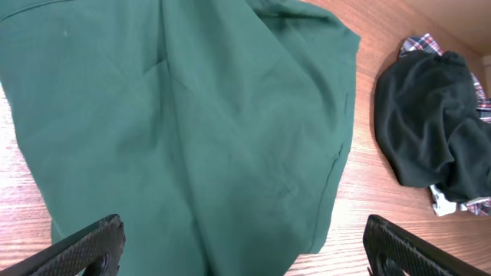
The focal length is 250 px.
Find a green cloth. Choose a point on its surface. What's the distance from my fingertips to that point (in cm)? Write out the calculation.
Where the fingertips would meet: pixel (243, 226), depth: about 9.5 cm
Green cloth: pixel (181, 98), depth: about 25.4 cm
Ahead = object depth - fingertip depth = 25.4 - 9.5 = 15.9 cm
Right of the fingertips: about -6.5 cm
Down from the fingertips: about -7.5 cm
Distance = sqrt(ahead^2 + right^2 + down^2) = sqrt(15.9^2 + (-6.5)^2 + (-7.5)^2) = 18.7 cm
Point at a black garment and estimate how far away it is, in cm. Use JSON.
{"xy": [433, 135], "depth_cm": 43.6}
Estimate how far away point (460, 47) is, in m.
0.722
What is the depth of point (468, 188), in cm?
45.6
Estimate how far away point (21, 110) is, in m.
0.192
